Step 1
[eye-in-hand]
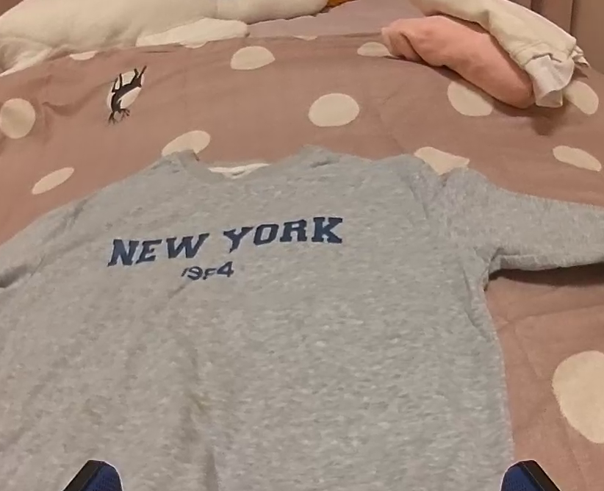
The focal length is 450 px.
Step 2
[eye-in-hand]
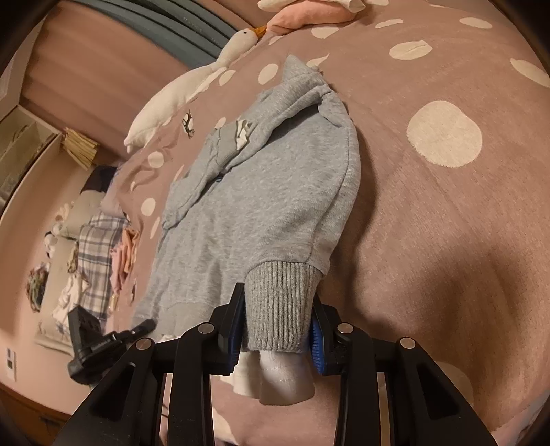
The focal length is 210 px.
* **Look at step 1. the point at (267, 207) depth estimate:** 16.0 in.
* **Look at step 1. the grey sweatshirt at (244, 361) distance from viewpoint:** 11.0 in.
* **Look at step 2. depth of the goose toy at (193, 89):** 25.1 in.
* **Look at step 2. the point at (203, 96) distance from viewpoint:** 20.9 in.
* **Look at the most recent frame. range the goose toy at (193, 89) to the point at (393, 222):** 33.7 in.
